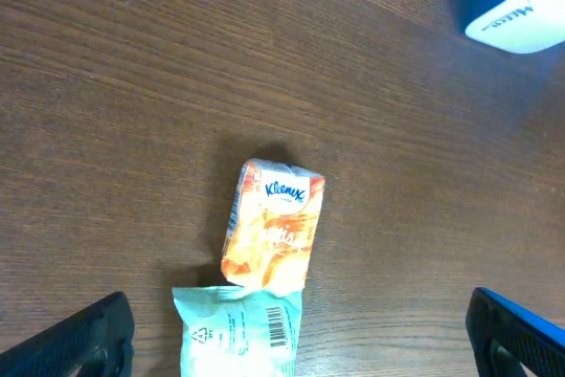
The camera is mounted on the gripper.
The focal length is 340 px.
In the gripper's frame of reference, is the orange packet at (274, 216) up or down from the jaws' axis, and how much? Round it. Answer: down: 0.03 meters
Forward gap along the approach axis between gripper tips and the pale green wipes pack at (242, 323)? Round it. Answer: approx. 0.08 meters
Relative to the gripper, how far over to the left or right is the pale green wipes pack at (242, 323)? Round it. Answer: left: 0.04 meters
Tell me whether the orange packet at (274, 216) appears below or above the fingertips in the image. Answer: above
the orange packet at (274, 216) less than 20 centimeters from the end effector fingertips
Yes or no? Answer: yes
